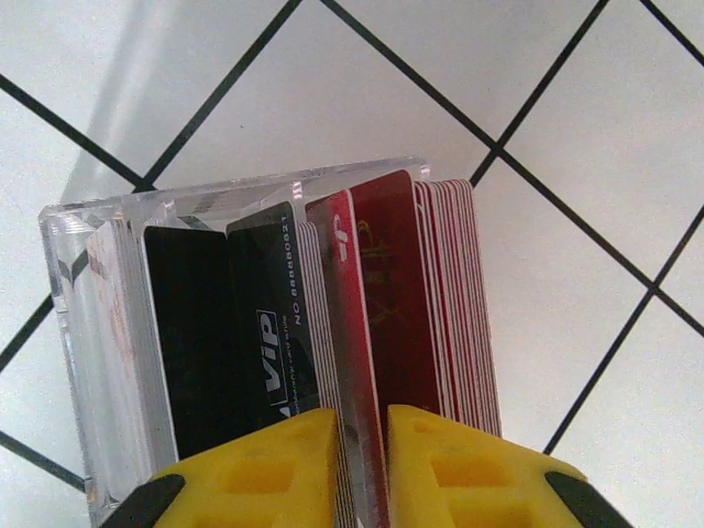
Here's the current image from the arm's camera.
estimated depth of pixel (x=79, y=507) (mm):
156
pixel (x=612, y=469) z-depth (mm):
198
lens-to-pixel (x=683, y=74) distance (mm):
200
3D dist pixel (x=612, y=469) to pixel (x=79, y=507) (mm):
223
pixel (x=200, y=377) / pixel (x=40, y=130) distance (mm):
111
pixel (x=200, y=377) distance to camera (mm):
112
